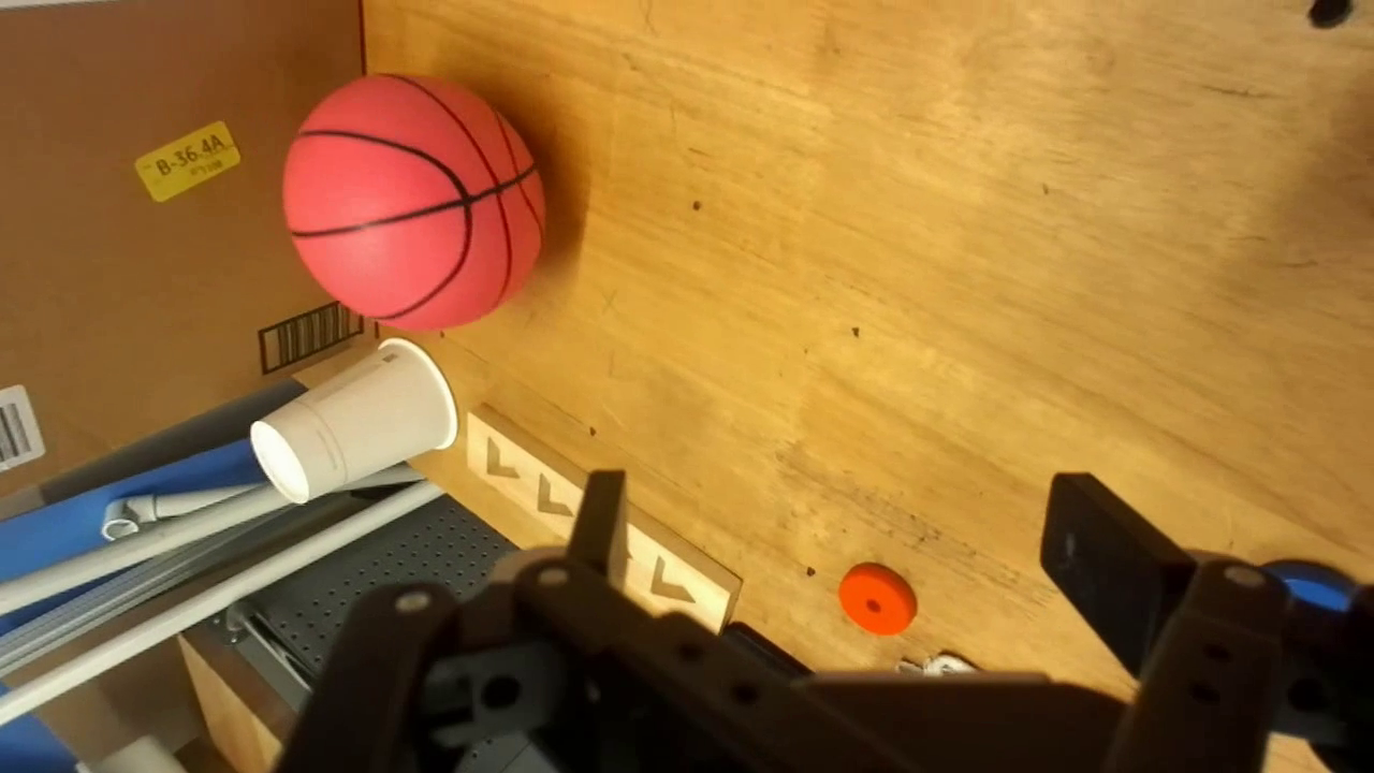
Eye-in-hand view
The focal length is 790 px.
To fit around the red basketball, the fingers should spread 0.111 meters.
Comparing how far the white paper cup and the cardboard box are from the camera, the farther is the white paper cup.
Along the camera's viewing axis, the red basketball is 0.330 meters out.
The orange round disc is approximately 0.037 meters in width.
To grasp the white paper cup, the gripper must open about 0.068 meters.
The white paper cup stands 0.109 meters high.
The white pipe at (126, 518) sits 1.087 meters from the camera.
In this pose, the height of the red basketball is 0.120 meters.
